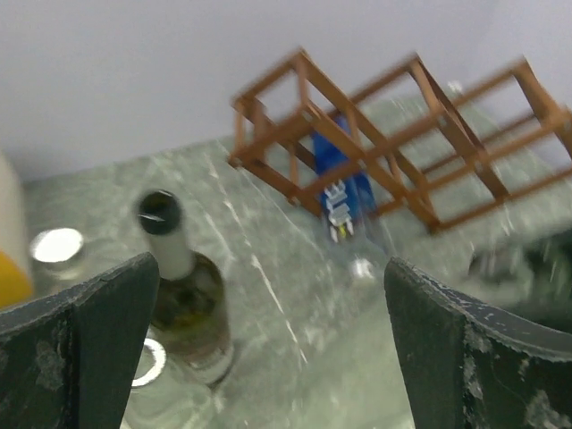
The depth at the point at (505, 177) is 71.6cm.
The point at (439, 383) and the point at (564, 197) sit about 75.9cm from each other.
Of the point at (111, 50) and the point at (528, 205), the one with the larger depth is the point at (528, 205).
Relative to the camera, the point at (439, 383) sits at a depth of 9.6cm.
